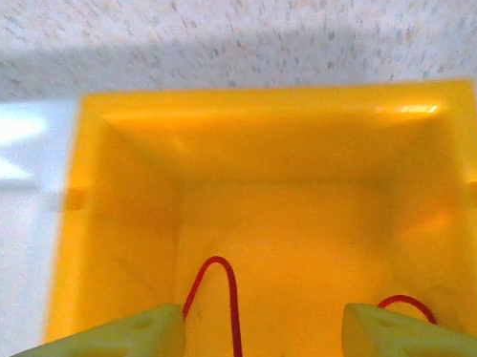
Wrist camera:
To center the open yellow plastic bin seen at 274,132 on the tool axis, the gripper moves 0.2 in right and 1.3 in up.
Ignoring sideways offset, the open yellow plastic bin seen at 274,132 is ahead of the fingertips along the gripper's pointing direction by 1.9 in.
